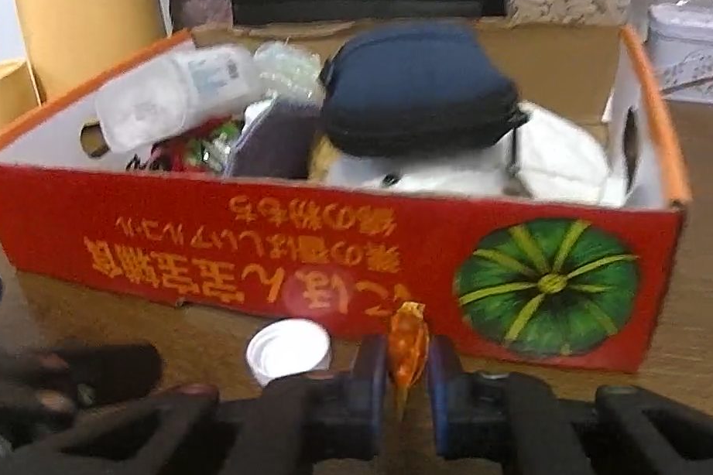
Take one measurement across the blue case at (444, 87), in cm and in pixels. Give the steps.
Physical size: about 6.6 cm
Opposite edges: (327, 93), (514, 85)
Apparent size = sqrt((514 - 327)^2 + (93 - 85)^2) = 187 px
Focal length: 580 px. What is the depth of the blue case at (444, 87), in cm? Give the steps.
Depth = focal length * physical size / apparent size = 580 * 6.6 / 187 = 20.5 cm
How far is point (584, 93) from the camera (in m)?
0.364
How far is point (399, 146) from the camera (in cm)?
19.1
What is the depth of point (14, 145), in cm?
26.5
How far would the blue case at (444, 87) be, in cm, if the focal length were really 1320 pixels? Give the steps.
Depth = focal length * physical size / apparent size = 1320 * 6.6 / 187 = 46.6 cm
